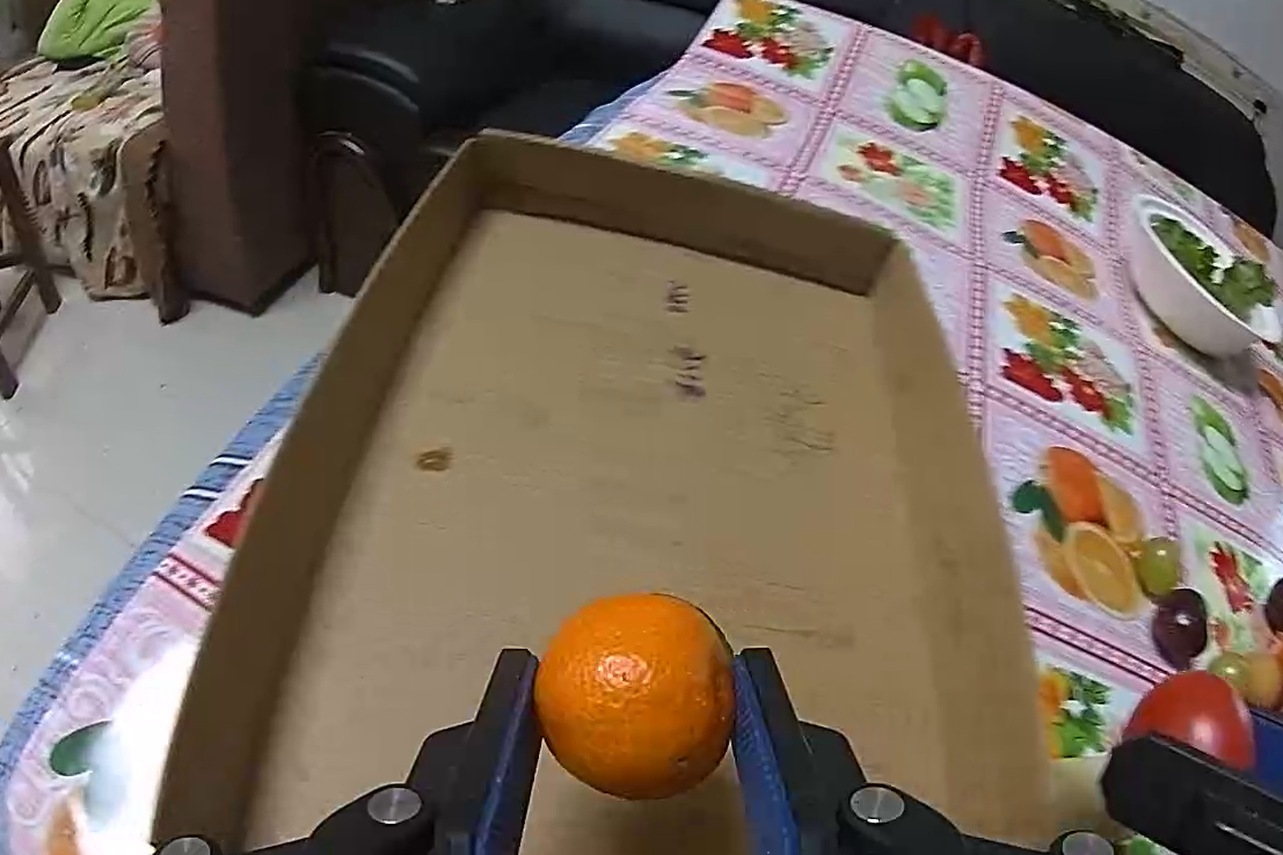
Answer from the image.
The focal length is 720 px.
Input: In the frame, which way do you look from the cardboard tray near (391, 328) to find the orange near (634, 698): down or up?
Output: down
Input: Which way, left or right, should the cardboard tray near (391, 328) be dragged across the image to reach the orange near (634, 698)?
Output: right
Input: Can you confirm whether the orange near (634, 698) is wider than 4.6 cm?
Output: No
Input: For the orange near (634, 698) to reach the cardboard tray near (391, 328), which depth direction relative to the camera is needed: farther or closer?
Output: farther
